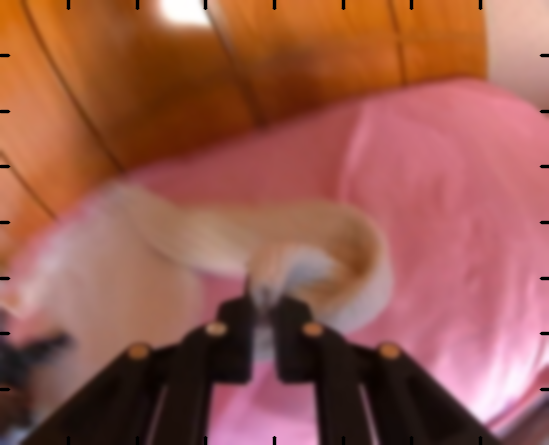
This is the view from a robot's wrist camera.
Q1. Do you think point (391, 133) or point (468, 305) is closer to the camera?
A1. point (468, 305)

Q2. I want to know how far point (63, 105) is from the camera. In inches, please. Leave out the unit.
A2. 15.9

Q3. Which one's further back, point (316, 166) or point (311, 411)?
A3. point (316, 166)

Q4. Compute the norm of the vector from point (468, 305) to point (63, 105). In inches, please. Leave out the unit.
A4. 33.3

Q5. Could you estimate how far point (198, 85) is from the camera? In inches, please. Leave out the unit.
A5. 18.6

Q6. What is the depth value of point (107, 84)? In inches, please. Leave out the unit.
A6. 16.2

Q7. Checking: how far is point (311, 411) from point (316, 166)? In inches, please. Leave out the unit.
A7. 15.2

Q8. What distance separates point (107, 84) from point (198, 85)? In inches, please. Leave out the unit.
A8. 8.4

